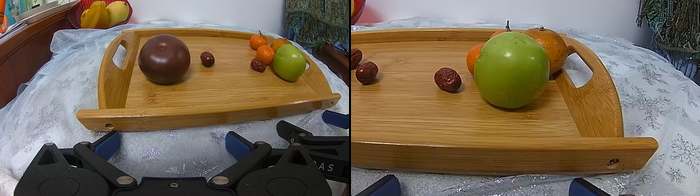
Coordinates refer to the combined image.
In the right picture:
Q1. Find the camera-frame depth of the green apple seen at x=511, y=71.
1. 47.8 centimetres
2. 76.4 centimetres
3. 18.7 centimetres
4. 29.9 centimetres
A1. 3. 18.7 centimetres

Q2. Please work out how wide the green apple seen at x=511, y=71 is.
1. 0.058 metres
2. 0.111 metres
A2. 1. 0.058 metres

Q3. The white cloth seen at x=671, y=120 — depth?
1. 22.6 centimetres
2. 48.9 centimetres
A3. 1. 22.6 centimetres

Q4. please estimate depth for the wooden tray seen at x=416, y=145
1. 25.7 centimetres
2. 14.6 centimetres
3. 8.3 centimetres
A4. 2. 14.6 centimetres

